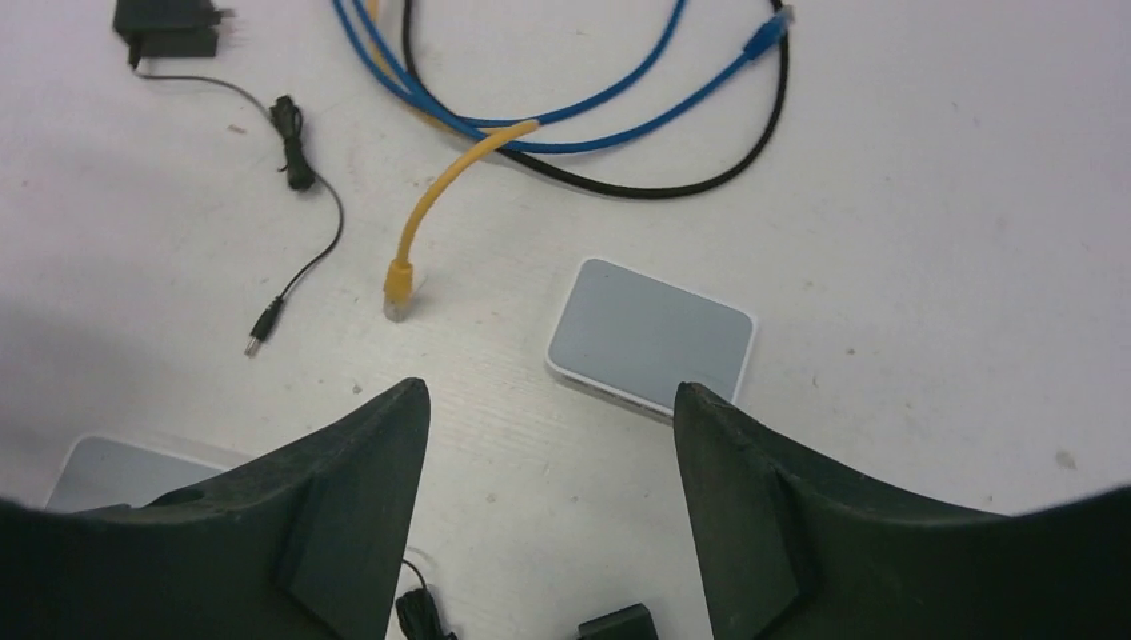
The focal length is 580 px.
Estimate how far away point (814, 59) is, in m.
0.395
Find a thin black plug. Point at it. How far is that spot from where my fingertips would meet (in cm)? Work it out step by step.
Where the fingertips would meet: at (549, 390), depth ≈ 14.9 cm
Thin black plug: at (264, 326), depth ≈ 31.9 cm
Ahead = object depth - fingertip depth = 31.9 - 14.9 = 17.0 cm
Right of the fingertips ≈ -16.1 cm
Down from the fingertips ≈ -1.4 cm
Distance = √(ahead² + right² + down²) = √(17.0² + (-16.1)² + (-1.4)²) = 23.5 cm
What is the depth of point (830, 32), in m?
0.402
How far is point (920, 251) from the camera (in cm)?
35.7
